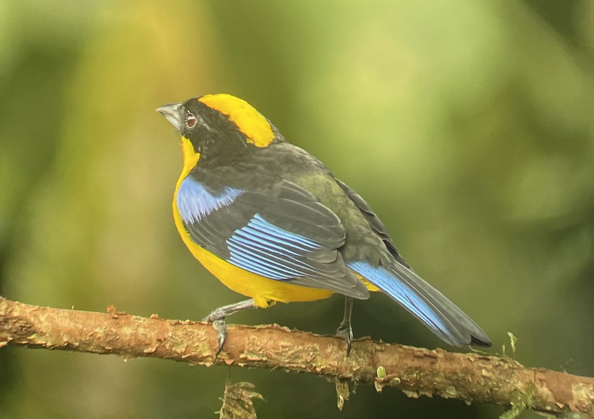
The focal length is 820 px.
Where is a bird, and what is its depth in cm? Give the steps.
Position in the image: (287, 223)
Edges: (157, 110), (489, 345)
Size in the image = sqrt((489 - 157)**2 + (345 - 110)**2) = 407 px
Actual size ~ 16.5 cm
Distance = focal length * actual size / size in the image = 820 * 16.5 / 407 = 33.2 cm
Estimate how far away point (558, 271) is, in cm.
38.2
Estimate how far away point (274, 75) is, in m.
0.379
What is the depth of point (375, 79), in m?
0.385
